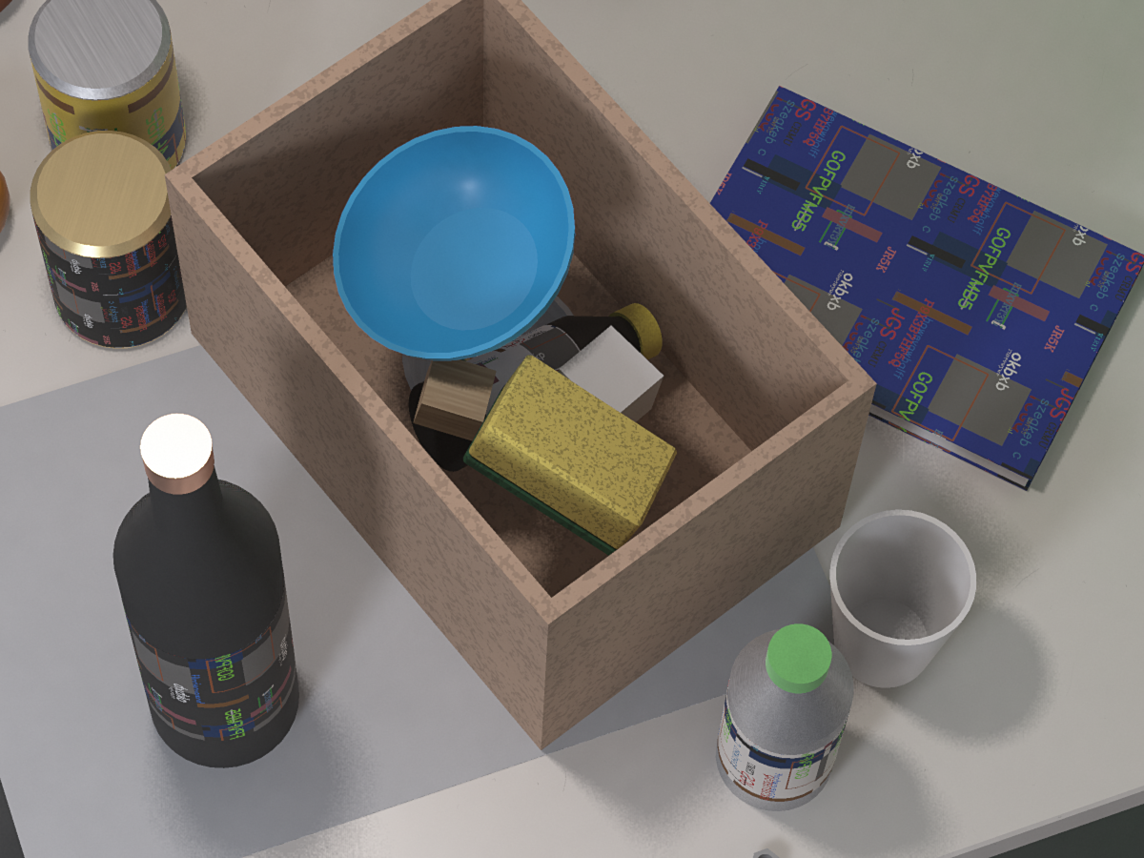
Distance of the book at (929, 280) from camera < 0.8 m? No.
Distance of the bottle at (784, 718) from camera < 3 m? Yes.
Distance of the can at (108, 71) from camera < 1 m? No.
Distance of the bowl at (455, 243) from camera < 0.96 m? No.
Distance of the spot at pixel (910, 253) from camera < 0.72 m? No.
